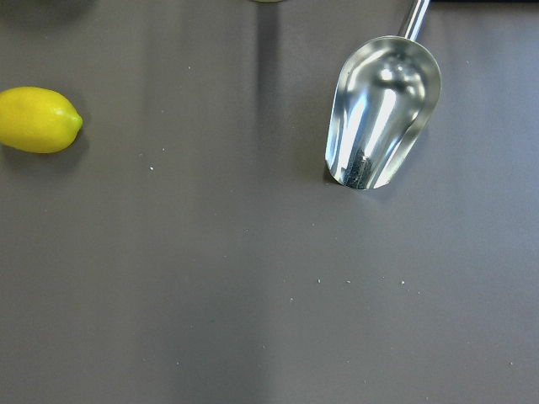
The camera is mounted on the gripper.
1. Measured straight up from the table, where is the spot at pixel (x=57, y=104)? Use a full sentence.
Measured up from the table, the spot at pixel (x=57, y=104) is at 4.5 centimetres.
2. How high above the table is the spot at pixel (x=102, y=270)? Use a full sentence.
The spot at pixel (x=102, y=270) is 0.0 centimetres above the table.
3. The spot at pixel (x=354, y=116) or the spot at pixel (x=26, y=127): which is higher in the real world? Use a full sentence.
The one that's higher is the spot at pixel (x=26, y=127).
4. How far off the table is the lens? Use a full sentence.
The camera is 38.9 centimetres above the table.
